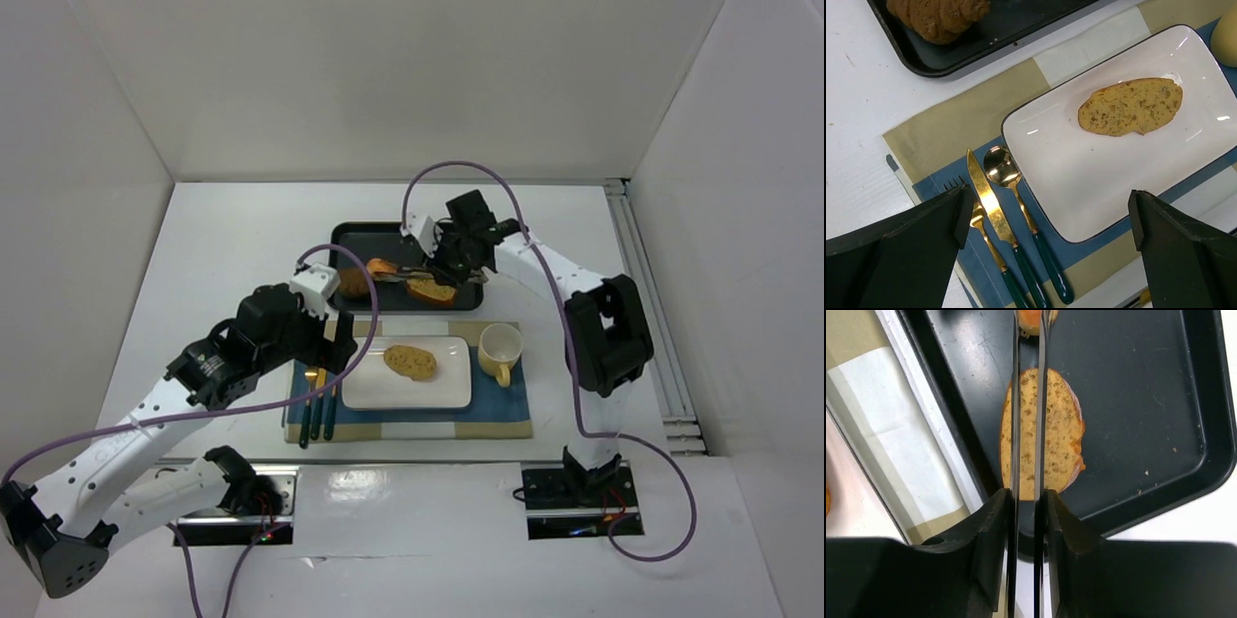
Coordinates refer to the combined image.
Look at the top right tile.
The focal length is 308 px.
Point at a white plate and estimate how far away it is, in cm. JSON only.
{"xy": [1124, 183], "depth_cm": 33.8}
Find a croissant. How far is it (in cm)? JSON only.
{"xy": [938, 4], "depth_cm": 29.2}
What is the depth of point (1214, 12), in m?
0.372
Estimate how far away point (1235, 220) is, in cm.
36.2
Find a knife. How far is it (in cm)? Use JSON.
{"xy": [993, 206], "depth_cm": 32.7}
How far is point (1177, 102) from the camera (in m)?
0.318
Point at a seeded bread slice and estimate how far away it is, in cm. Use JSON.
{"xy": [1131, 107], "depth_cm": 31.9}
